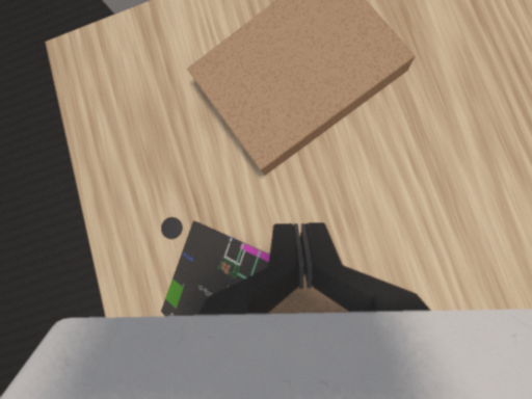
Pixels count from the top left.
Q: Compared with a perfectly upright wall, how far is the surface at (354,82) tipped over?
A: 90 deg
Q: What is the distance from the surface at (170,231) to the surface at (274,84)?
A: 15.8 cm
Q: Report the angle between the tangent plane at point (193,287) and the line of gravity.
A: 50 deg
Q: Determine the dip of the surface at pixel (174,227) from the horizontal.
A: 0 deg
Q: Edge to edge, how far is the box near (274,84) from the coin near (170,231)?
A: 8.6 cm
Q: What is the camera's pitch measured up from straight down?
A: 11 deg
